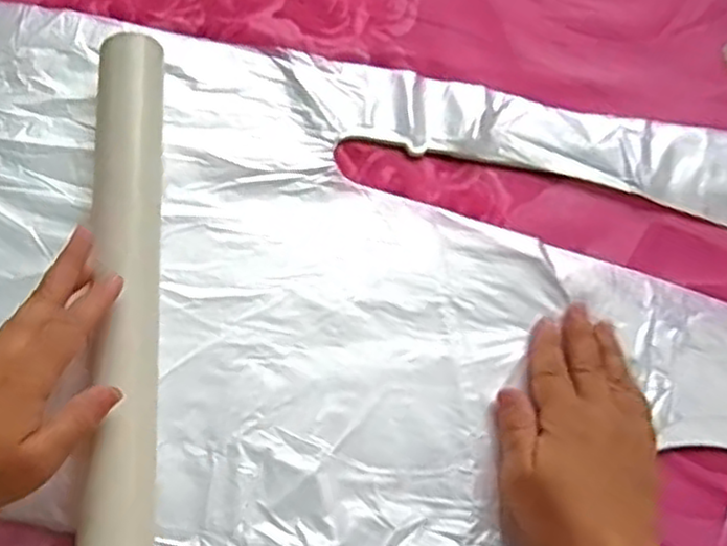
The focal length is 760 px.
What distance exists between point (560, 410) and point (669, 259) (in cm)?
13.9

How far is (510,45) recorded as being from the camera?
1.805ft

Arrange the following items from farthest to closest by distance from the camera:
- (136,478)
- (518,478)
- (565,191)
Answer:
(565,191) > (518,478) > (136,478)

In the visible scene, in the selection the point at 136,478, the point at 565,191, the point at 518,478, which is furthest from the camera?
the point at 565,191

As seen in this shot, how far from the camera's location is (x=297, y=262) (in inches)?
17.92

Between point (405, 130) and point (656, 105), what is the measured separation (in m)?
0.165

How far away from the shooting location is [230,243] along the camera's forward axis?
1.486ft

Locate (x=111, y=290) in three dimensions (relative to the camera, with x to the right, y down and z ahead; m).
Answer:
(-0.128, 0.009, 0.367)

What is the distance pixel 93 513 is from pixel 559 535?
230 mm

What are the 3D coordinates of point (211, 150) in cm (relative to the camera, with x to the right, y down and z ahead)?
(-9.7, -7.4, 47.0)

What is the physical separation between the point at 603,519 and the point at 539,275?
0.154 m

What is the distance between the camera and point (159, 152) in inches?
17.28

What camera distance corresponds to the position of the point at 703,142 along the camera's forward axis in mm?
546

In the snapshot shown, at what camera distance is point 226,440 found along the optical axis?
1.333 ft

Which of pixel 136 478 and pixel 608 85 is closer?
pixel 136 478

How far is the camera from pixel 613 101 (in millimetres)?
548

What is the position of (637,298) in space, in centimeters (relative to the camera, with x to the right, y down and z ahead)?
(15.3, 1.9, 49.2)

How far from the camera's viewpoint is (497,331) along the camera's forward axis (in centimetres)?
46.8

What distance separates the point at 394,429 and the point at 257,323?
9.8cm

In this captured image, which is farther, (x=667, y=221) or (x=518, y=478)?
(x=667, y=221)

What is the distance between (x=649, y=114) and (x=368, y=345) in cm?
24.3

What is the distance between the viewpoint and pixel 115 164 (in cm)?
41.8
